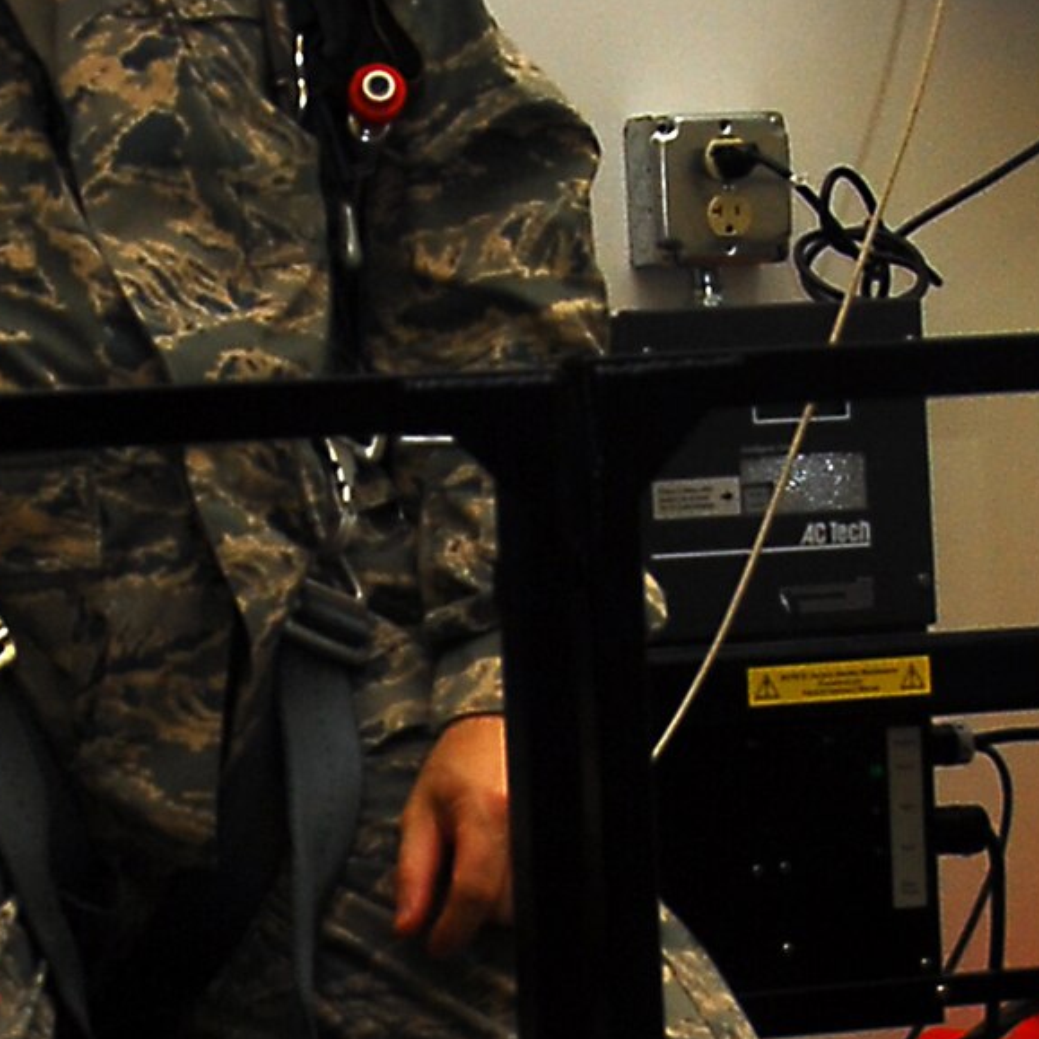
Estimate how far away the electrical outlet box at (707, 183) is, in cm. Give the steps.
Edge pixels: (626, 193), (791, 193)
Physical size ≈ 13.9 cm
Apparent size = 791 - 626 = 165 px
Focal length ≈ 3470 px
Distance from the camera = focal length × physical size / apparent size = 3470 × 13.9 / 165 = 292.3 cm
